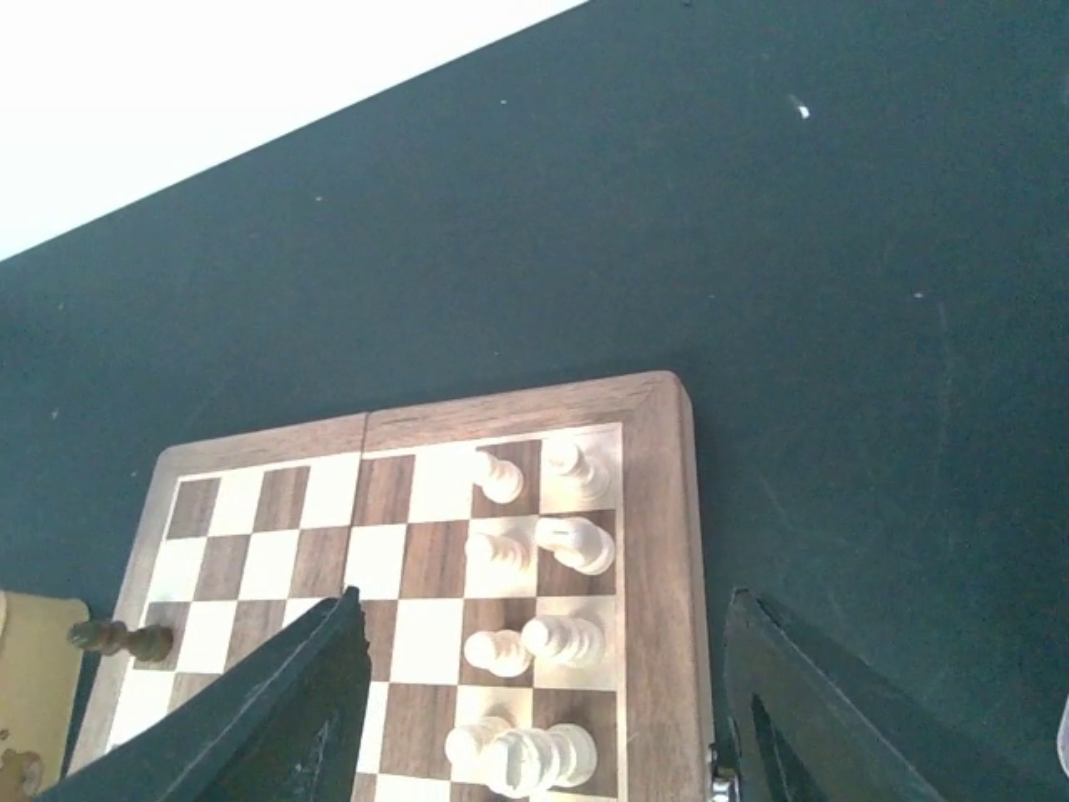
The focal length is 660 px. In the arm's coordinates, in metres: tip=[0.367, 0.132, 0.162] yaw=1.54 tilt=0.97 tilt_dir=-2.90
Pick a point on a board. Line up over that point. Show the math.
Board: pixel (264, 522)
Going straight down, the gripper lands at: (705, 683)
Gap right in the image ≈ -0.194 m
Gap up in the image ≈ 0.074 m
Image right, in the arm's axes = (cos(yaw), sin(yaw)) = (cos(1.54), sin(1.54)) = (0.031, 1.000)
Image up, in the arm's axes = (-sin(yaw), cos(yaw)) = (-1.000, 0.031)
Move = gap right · image right + gap up · image up = -0.194 · (0.031, 1.000) + 0.074 · (-1.000, 0.031) = (-0.080, -0.192) m
Target = tip + move = (0.367, 0.132) + (-0.080, -0.192) = (0.287, -0.060) m
Distance to move = √((-0.080)² + (-0.192)²) = 0.208 m
Already lined up (within 0.02 m)? 0.208 ≥ 0.02, so no
